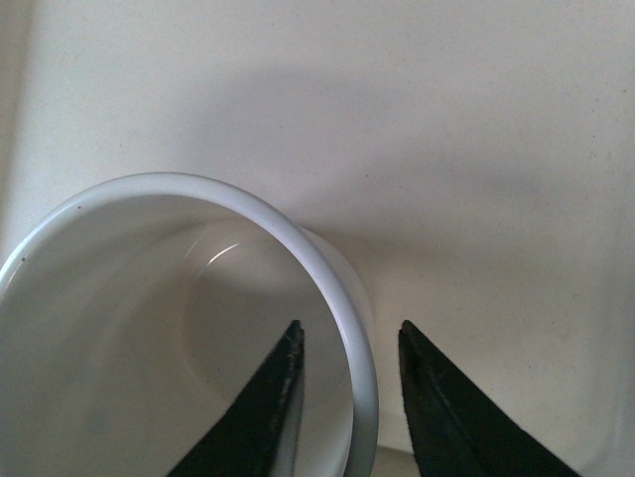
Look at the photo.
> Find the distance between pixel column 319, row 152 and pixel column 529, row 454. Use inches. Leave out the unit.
5.2
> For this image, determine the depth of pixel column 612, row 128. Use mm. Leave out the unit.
147
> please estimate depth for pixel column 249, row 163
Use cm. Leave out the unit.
17.1
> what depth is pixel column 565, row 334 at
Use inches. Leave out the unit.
5.8
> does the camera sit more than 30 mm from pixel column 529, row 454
Yes.
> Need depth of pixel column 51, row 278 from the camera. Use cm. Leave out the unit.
9.5
